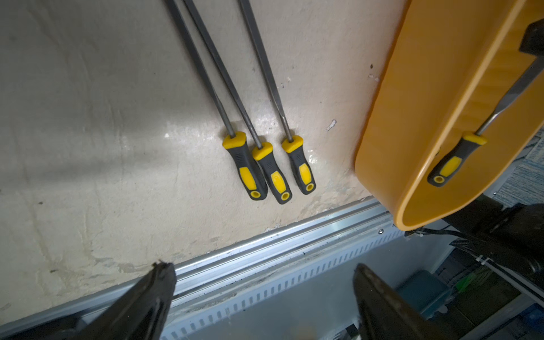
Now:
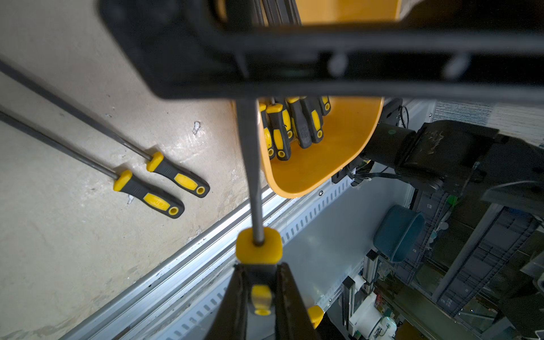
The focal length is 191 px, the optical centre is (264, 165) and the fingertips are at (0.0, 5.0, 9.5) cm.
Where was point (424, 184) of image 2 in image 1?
[523, 258]
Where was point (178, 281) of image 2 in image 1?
[238, 266]
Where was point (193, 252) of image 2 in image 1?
[263, 243]
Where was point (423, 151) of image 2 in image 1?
[525, 224]
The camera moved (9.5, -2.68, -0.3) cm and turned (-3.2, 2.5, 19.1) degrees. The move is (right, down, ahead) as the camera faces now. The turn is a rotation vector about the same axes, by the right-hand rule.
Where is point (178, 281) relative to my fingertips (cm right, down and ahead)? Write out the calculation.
Match in image 1: (238, 266)
Lens distortion: small
Without the rotation = (238, 266) rotated by (3.2, -2.5, -19.1) degrees = (262, 257)
Shift in x = 262 - 178 = 84 px
Pixels from centre = 262 - 264 = -2 px
Depth = (focal length × move right - pixels from centre × move ahead) / shift = (191 × 9.5 - (-2) × (-0.3)) / 84 = (1814.5 - 0.6) / 84 = 1813.9 / 84 = 21.6 cm
Right of the camera ≈ -9.6 cm
Down from the camera ≈ 12.4 cm
From the fingertips = (right, down, depth) - fingertips = (-9.6, 12.4, 21.6) - (0.0, 5.0, 9.5) = (-9.6, 7.4, 12.1) cm
Would the fingertips close on that exact spot? no
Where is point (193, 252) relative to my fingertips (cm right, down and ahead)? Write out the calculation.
Match in image 1: (263, 243)
Lens distortion: small
Without the rotation = (263, 243) rotated by (3.2, -2.5, -19.1) degrees = (278, 228)
Shift in x = 278 - 193 = 85 px
Pixels from centre = 278 - 264 = 14 px
Depth = (focal length × move right - pixels from centre × move ahead) / shift = (191 × 9.5 - 14 × (-0.3)) / 85 = (1814.5 - (-4.2)) / 85 = 1818.7 / 85 = 21.4 cm
Right of the camera ≈ -7.9 cm
Down from the camera ≈ 9.1 cm
From the fingertips = (right, down, depth) - fingertips = (-7.9, 9.1, 21.4) - (0.0, 5.0, 9.5) = (-7.9, 4.1, 11.9) cm
Would the fingertips close on that exact spot? no
